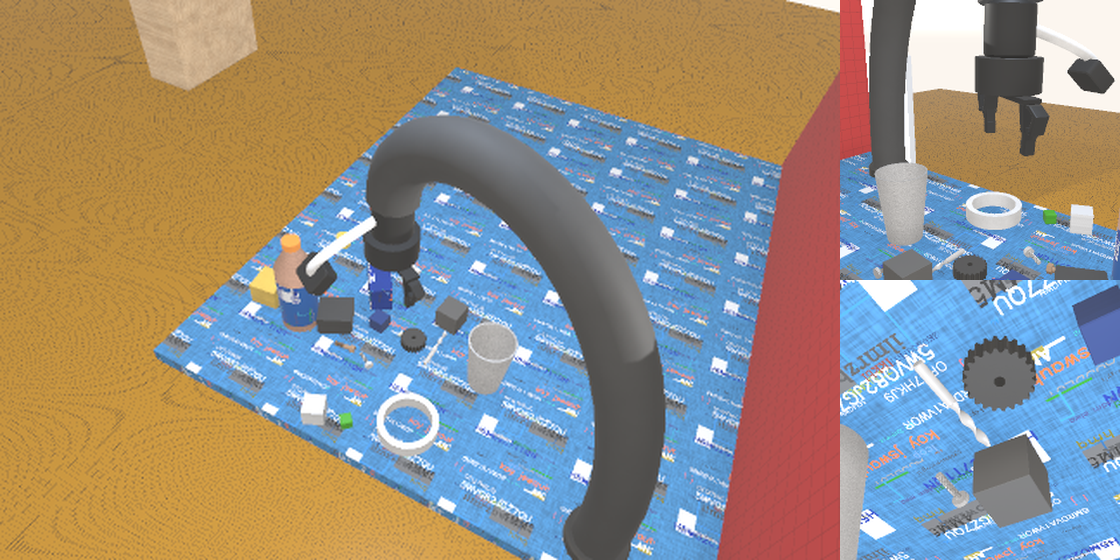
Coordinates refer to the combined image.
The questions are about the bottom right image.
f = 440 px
Is the separation between the block at (1011, 482) and the camera under 10 cm?
A: Yes
B: No
=> B
Give me the depth of the spot at pixel (985, 456).
A: 32 cm
B: 7 cm
C: 15 cm
=> A
Which is nearer in depth, the spot at pixel (1097, 551) or the gear at (999, 374)?
A: the spot at pixel (1097, 551)
B: the gear at (999, 374)
=> B
What's the range from the camera to the cube at (1106, 325)?
A: 12 cm
B: 47 cm
C: 24 cm
D: 94 cm
=> C
Calculate the distance from the block at (1011, 482) to the spot at pixel (1053, 490).
A: 8 cm
B: 4 cm
C: 16 cm
D: 2 cm
=> A
Compare the depth of the spot at pixel (870, 321) and the spot at pixel (1053, 490). Which is farther?
A: the spot at pixel (1053, 490)
B: the spot at pixel (870, 321)
=> A
Which one is farther, camera-wise: the spot at pixel (843, 551) or the spot at pixel (879, 476)?
A: the spot at pixel (879, 476)
B: the spot at pixel (843, 551)
=> A
